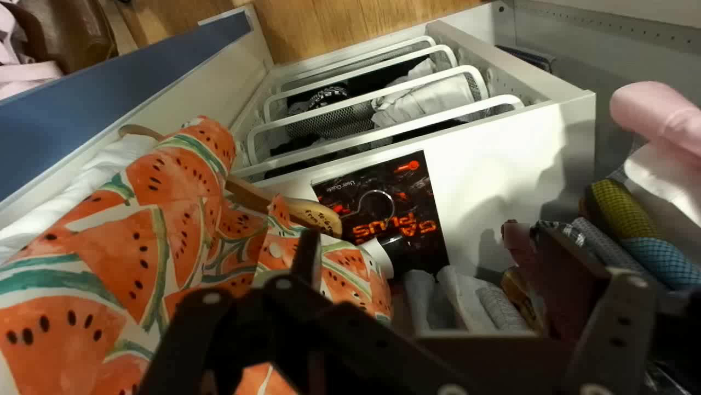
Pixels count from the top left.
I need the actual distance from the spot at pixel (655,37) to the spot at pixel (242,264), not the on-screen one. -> 605 mm
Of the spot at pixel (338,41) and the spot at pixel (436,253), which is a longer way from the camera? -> The spot at pixel (338,41)
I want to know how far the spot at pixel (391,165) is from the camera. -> 469 mm
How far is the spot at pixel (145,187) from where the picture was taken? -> 255 mm
